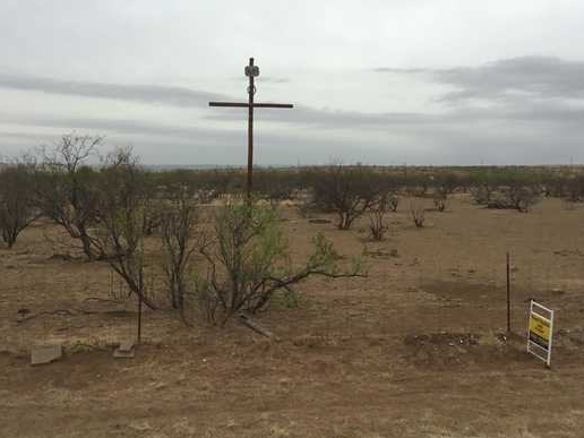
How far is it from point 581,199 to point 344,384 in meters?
39.6

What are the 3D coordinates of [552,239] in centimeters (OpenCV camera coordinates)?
(917, 73, 1986)

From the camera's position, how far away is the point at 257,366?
21.9 feet

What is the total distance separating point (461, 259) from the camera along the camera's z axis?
15270mm

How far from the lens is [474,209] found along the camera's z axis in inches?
1326

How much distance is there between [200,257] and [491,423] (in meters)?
9.82

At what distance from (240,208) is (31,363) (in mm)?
3587

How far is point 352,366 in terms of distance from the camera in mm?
6759

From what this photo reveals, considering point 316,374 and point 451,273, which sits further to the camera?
point 451,273

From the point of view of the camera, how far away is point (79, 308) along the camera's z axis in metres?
9.45

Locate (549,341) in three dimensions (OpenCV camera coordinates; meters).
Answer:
(3.10, 1.48, 6.78)

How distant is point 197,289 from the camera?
8661mm

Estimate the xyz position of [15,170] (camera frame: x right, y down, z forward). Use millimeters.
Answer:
(-10214, -1795, 20015)

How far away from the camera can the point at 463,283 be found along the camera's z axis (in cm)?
1206

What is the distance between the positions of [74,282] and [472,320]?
8220mm

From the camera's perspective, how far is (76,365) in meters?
6.55

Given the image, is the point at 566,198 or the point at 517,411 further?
the point at 566,198

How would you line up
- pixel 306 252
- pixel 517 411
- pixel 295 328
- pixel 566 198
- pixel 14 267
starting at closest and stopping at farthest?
pixel 517 411 → pixel 295 328 → pixel 14 267 → pixel 306 252 → pixel 566 198

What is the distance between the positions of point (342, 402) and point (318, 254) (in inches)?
116

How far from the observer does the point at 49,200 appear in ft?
50.8

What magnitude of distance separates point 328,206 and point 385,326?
19.5m

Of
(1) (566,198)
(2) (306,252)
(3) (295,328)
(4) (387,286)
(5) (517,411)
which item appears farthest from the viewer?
(1) (566,198)

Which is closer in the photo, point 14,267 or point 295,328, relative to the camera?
point 295,328
